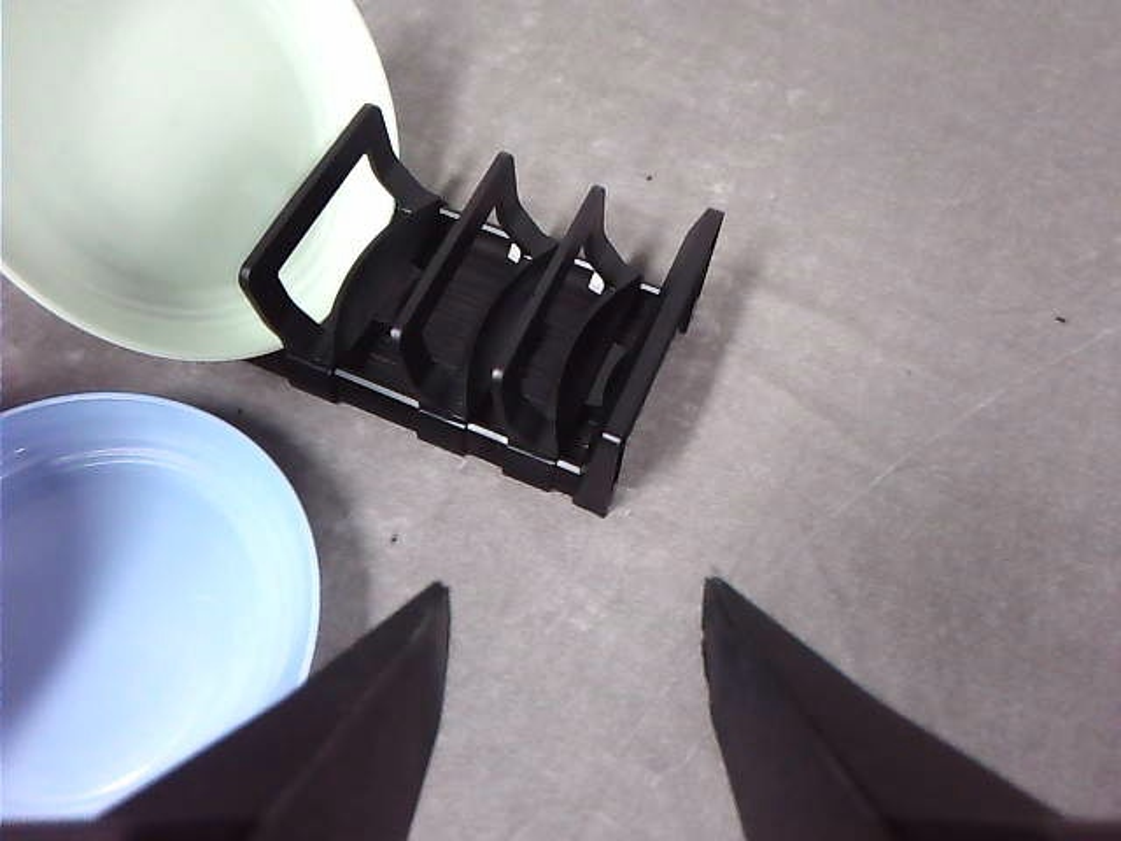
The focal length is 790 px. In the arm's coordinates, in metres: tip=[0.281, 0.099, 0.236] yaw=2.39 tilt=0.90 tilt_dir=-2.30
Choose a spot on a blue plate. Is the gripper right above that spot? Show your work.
Blue plate: pixel (162, 573)
Where the gripper would land: (583, 772)
Offset right in the picture ≈ -0.177 m
Offset up in the picture ≈ 0.073 m
Picture right, in the arm's axes = (cos(yaw), sin(yaw)) = (cos(2.39), sin(2.39)) = (-0.731, 0.683)
Picture up, in the arm's axes = (-sin(yaw), cos(yaw)) = (-0.683, -0.731)
Move = offset right × picture right + offset up × picture up = -0.177 × (-0.731, 0.683) + 0.073 × (-0.683, -0.731) = (0.080, -0.174) m
Target = tip + move = (0.281, 0.099) + (0.080, -0.174) = (0.361, -0.075) m
Length of the move = √(0.080² + (-0.174)²) = 0.192 m
Lined up (within 0.02 m)? 0.192 ≥ 0.02, so no
